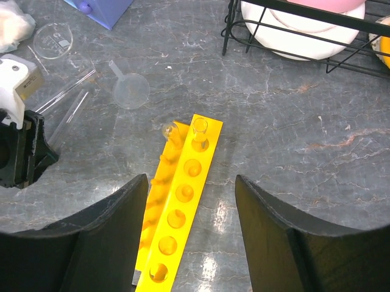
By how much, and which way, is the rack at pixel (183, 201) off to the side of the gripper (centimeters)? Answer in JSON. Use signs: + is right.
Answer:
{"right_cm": -1.1}
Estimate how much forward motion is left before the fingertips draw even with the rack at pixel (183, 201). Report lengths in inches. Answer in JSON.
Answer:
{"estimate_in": 2.1}
